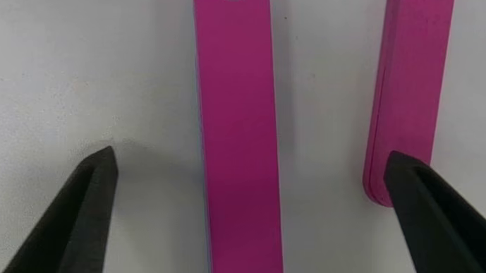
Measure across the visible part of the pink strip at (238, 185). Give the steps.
Physical span ≈ 2.0 cm
Endpoints: (206, 187), (278, 183)
Span in pixels = √((278 - 206)² + (187 - 183)²) = 72 px
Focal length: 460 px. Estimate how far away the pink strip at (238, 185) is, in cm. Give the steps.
Depth = focal length · physical span / span in pixels = 460 · 2.0 / 72 = 12.8 cm
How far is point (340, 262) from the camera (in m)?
0.143
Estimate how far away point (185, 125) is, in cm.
13.0
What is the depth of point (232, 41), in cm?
11.8
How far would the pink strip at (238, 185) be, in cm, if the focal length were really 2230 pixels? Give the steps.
Depth = focal length · physical span / span in pixels = 2230 · 2.0 / 72 = 61.9 cm
